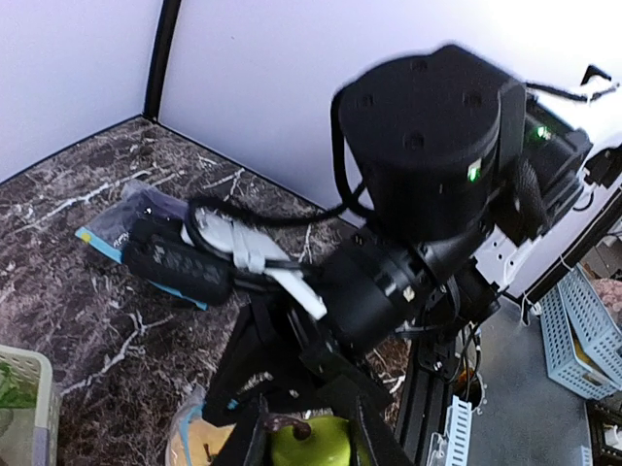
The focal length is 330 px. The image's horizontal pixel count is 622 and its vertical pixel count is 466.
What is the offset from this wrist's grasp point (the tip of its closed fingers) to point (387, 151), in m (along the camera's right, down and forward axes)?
(0.024, -0.080, 0.007)

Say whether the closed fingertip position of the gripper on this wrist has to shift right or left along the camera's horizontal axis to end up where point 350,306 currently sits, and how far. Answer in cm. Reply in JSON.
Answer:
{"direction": "right", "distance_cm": 2.0}

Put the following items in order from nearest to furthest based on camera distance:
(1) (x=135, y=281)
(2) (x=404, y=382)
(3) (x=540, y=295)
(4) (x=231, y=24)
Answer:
(1) (x=135, y=281)
(2) (x=404, y=382)
(4) (x=231, y=24)
(3) (x=540, y=295)

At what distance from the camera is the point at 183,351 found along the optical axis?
0.35 m

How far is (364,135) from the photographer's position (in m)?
0.10

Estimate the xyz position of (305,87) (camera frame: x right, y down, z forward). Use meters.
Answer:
(0.006, -0.283, 0.602)

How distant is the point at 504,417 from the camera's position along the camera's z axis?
1.356ft

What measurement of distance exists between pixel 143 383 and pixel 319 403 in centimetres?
23.2

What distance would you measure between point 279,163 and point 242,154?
0.303 ft

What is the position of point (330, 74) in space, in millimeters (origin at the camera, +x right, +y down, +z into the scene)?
(52, -299, 572)

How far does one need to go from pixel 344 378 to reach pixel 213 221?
8.9 centimetres

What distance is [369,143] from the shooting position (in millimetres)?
103

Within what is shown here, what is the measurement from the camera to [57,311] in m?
0.32

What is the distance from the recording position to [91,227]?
37.8cm

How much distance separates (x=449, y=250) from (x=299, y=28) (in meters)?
0.56

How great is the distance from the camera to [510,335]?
566 millimetres

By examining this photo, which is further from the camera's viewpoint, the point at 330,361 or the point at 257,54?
the point at 257,54

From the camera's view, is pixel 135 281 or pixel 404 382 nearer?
pixel 135 281

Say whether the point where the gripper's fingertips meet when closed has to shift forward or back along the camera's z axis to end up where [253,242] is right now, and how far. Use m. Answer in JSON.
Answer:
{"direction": "forward", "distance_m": 0.054}

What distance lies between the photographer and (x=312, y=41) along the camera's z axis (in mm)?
549

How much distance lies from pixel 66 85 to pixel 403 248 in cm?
64.3

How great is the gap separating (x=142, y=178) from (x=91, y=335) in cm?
30.8

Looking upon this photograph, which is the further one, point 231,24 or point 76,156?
point 231,24

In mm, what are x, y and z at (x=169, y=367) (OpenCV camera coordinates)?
(-147, 147, 329)

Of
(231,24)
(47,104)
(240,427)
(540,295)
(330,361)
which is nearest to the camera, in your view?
(240,427)

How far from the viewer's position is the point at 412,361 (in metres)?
0.45

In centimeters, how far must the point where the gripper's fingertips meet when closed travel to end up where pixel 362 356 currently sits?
7.7
